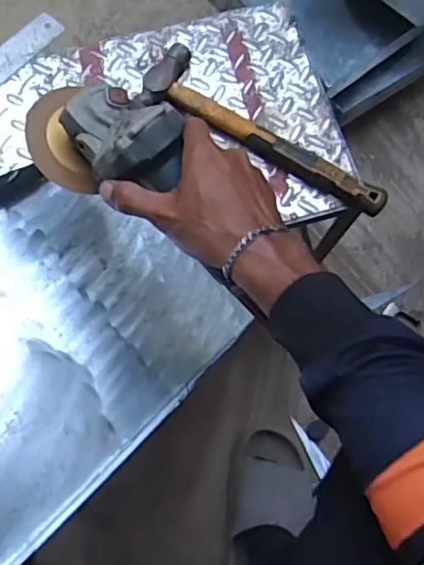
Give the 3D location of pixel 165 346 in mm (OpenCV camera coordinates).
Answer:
(-45, 61, 584)

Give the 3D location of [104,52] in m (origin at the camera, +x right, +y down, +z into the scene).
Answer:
(-0.136, -0.290, 0.710)

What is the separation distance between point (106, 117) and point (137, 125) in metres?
0.032

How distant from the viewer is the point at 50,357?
52.8 cm

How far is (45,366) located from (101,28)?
77.7 cm

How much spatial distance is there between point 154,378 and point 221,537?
1.352 feet

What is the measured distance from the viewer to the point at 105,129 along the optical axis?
1.442ft

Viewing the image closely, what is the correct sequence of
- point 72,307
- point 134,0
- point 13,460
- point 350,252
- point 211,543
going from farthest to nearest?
point 134,0 → point 350,252 → point 211,543 → point 72,307 → point 13,460

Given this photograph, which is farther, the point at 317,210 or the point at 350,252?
the point at 350,252

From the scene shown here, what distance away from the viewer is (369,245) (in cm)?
98.3

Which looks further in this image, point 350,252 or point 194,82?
point 350,252

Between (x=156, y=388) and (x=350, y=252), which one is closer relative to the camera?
(x=156, y=388)

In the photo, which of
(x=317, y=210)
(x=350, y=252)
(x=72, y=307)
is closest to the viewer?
(x=72, y=307)

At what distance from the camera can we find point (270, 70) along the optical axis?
2.330ft

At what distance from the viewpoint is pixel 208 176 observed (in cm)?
41.0

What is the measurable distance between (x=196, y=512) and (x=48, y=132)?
24.61 inches

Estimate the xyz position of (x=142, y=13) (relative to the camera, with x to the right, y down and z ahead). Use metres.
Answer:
(-0.133, -0.516, 1.073)

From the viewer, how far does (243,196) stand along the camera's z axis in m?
0.409

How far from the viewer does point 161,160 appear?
1.425ft

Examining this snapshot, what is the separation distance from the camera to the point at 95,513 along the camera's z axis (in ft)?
2.889

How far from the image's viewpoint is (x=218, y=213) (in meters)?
0.403

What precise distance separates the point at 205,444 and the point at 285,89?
526 millimetres

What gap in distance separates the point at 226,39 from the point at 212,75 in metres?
0.055
